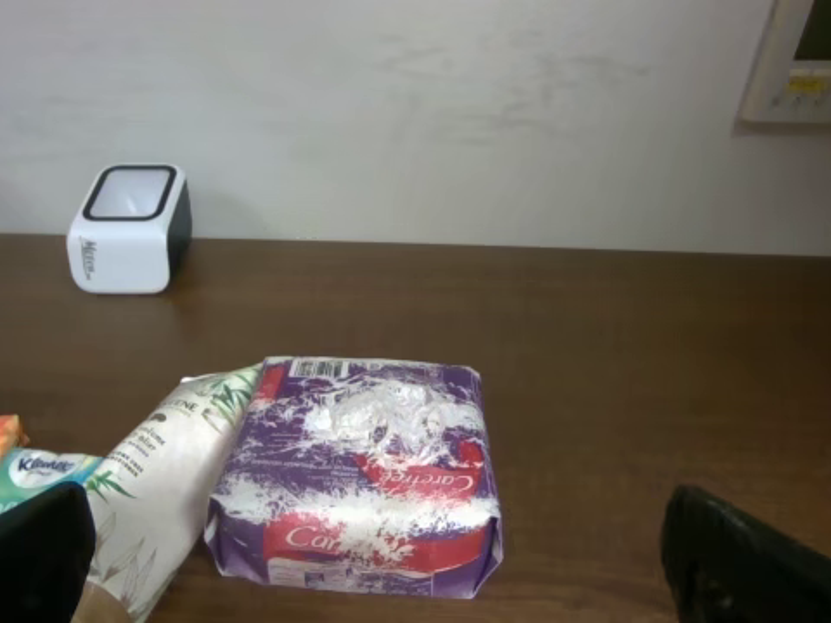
For a 20cm opening, is the purple pack at (357, 511) narrow enough?
Answer: Yes.
